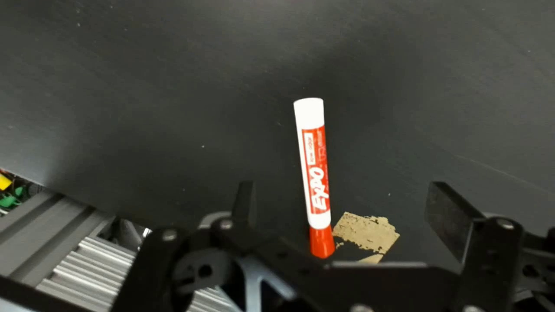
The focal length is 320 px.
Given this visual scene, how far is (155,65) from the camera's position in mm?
205

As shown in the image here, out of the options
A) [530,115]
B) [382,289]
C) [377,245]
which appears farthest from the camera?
[377,245]

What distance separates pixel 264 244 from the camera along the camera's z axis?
9.6 centimetres

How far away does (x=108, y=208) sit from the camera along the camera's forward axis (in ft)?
0.787

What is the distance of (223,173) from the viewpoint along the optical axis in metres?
0.235

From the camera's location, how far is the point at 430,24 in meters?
0.200

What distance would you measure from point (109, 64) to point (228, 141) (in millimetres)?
90

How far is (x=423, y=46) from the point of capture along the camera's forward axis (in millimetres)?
205

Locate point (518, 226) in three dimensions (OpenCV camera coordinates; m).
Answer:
(0.086, 0.025, 0.115)

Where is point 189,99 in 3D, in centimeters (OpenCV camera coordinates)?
(-6.0, -3.8, 21.3)

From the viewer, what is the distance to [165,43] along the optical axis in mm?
200

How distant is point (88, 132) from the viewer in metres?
0.221

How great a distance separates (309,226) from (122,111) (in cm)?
16.2

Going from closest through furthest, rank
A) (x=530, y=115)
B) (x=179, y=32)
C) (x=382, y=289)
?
(x=382, y=289) → (x=179, y=32) → (x=530, y=115)

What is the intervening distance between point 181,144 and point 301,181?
91 millimetres

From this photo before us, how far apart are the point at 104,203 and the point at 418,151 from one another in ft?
0.776

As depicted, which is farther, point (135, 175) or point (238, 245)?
point (135, 175)

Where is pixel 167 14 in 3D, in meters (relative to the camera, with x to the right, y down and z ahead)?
(-0.069, -0.086, 0.194)

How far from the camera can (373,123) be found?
0.225 m

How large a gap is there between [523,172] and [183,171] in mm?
256

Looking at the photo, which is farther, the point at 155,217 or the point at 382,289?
the point at 155,217

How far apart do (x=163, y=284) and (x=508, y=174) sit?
0.853 feet

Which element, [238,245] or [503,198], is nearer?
[238,245]
